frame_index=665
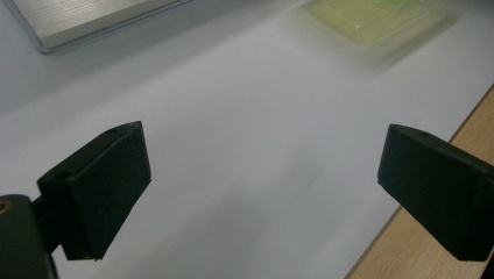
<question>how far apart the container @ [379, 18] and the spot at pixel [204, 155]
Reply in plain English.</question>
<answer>It comes to 23.4 cm.</answer>
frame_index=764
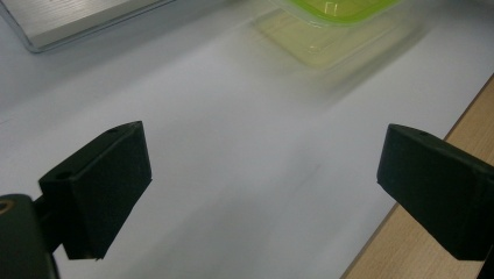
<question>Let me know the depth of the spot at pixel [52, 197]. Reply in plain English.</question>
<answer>The depth is 6.1 cm.</answer>
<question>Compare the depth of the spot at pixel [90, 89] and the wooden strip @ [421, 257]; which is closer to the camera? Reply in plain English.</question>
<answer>The wooden strip @ [421, 257].</answer>
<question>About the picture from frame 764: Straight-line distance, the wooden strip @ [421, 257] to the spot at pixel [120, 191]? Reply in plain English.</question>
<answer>Looks like 14.6 cm.</answer>
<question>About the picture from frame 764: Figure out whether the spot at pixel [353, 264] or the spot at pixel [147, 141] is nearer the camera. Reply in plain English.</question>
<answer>The spot at pixel [353, 264], it seems.</answer>
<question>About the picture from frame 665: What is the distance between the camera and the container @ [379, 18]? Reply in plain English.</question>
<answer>About 25.8 cm from the camera.</answer>
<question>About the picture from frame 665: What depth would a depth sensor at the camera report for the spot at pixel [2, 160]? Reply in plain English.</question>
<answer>Looks like 14.9 cm.</answer>
